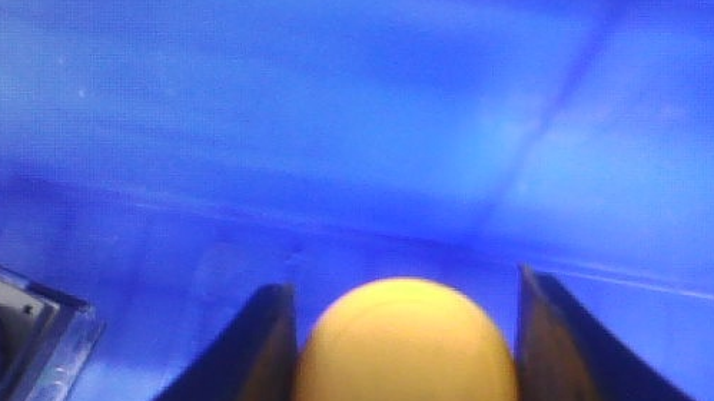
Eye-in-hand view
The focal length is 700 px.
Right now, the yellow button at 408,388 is 0.6 inches from the gripper tips.
